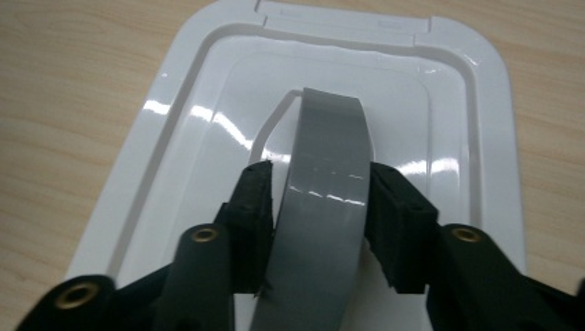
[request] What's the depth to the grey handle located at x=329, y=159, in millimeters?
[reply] 83
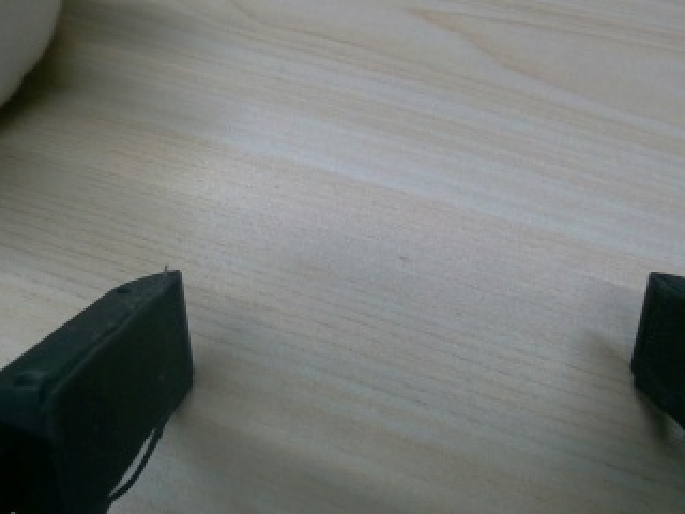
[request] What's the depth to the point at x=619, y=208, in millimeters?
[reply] 113
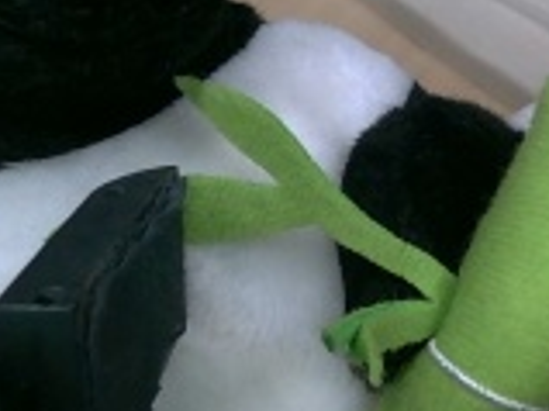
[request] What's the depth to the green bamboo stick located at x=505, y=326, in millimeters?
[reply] 87
